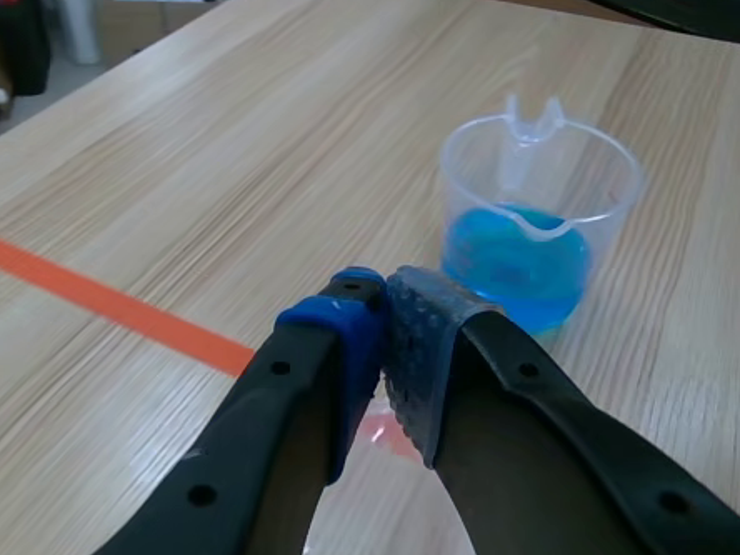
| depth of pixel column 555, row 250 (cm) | 31.3 |
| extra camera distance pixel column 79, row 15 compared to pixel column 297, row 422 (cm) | 216.7 |
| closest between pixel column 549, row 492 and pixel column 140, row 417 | pixel column 549, row 492 |
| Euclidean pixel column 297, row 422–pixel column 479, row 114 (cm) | 50.8 |
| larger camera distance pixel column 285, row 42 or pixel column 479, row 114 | pixel column 285, row 42 |
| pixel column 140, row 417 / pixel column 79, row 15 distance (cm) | 234.7 |
